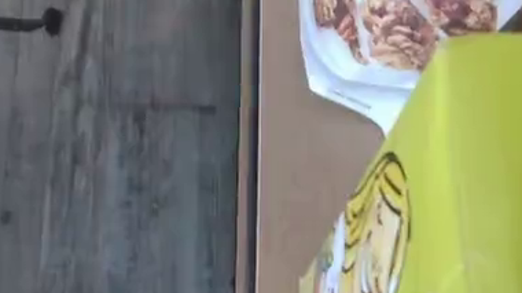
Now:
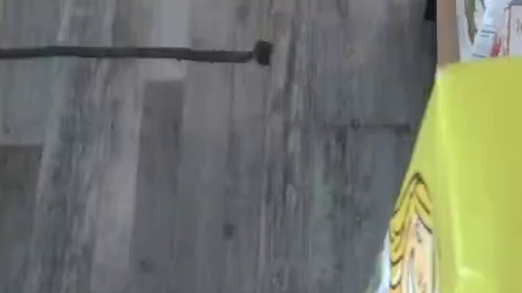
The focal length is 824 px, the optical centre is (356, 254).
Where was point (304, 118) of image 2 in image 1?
[97, 96]
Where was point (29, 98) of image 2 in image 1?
out of view
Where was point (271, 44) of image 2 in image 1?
[62, 13]
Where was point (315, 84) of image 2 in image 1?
[111, 58]
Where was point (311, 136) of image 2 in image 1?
[105, 115]
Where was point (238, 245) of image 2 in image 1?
[17, 234]
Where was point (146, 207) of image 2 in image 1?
out of view
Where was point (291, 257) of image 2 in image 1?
[79, 248]
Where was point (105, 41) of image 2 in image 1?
out of view
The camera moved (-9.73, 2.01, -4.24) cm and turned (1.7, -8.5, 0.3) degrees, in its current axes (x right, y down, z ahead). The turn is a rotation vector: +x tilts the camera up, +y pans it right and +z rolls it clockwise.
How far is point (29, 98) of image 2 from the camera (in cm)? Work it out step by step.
Match in image 1: out of view, so can't triangulate
Estimated depth ≈ 115.4 cm
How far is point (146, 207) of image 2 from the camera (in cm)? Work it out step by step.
Match in image 1: out of view, so can't triangulate
Estimated depth ≈ 110.2 cm
